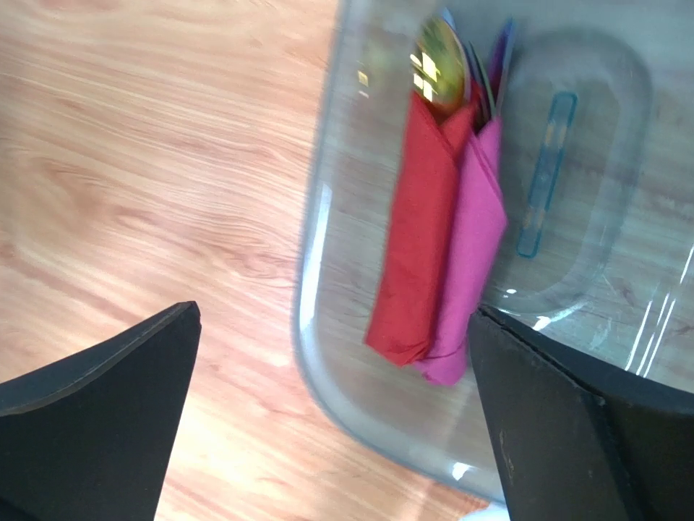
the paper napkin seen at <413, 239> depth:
0.300 m
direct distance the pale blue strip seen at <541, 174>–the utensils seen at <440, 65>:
0.097 m
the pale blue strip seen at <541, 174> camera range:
0.307 m
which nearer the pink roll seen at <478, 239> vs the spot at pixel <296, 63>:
The pink roll seen at <478, 239>
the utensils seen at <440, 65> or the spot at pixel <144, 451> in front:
The spot at pixel <144, 451>
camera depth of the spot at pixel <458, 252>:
0.295 m
